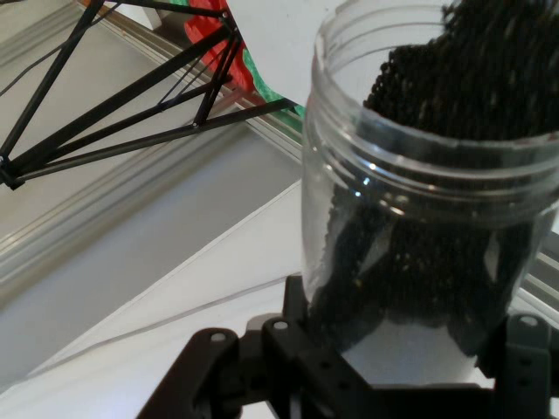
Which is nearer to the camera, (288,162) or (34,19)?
(288,162)

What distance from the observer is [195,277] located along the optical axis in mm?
859

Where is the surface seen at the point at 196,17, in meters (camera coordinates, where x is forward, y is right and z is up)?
(1.113, -0.175, 0.403)

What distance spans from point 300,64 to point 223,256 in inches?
14.07

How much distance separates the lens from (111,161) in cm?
107.0

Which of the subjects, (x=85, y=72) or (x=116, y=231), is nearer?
(x=116, y=231)

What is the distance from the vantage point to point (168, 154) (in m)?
1.077

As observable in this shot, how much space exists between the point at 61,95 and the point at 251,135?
565 mm

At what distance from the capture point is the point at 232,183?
3.325 ft

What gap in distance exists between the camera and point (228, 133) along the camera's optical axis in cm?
113.2

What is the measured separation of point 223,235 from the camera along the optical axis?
2.992ft

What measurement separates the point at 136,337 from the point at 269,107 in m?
0.404

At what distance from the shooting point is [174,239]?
0.939 metres

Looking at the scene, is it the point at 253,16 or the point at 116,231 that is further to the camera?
the point at 116,231

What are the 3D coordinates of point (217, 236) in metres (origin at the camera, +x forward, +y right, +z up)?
(0.916, -0.109, -0.047)

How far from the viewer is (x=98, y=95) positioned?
1.309m

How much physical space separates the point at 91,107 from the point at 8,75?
440 millimetres

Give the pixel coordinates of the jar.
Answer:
[427,209]
